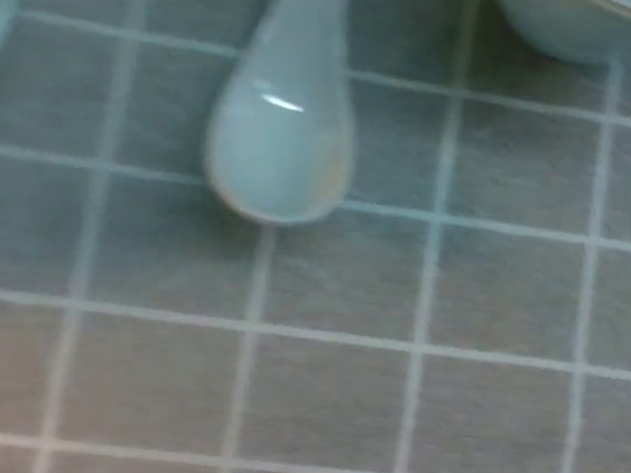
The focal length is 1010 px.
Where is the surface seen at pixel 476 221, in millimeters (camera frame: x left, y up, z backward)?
(-49, 5, -304)

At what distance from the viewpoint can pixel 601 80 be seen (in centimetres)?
31.3

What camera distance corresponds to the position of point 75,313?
0.964 ft

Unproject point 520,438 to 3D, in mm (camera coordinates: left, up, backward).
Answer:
(-61, -60, -296)

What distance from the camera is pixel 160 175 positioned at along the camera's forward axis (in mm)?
301

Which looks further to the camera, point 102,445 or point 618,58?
point 618,58

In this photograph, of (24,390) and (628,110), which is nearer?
(24,390)

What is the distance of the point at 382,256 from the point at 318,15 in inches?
2.93

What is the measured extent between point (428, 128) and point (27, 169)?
11.6 cm

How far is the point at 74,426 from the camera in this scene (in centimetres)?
28.9

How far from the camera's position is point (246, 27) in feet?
1.01

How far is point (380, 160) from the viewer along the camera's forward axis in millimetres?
305

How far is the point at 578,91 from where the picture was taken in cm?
31.2

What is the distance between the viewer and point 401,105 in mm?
308

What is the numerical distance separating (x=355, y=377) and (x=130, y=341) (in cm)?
6.4

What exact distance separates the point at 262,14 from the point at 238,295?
0.09 m

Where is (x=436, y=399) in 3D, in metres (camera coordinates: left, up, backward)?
(-0.035, -0.048, -0.296)

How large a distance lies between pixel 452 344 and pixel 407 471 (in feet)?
0.13

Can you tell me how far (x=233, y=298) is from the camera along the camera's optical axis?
0.30m

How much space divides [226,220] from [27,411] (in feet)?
0.25

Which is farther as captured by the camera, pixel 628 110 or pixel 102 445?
pixel 628 110
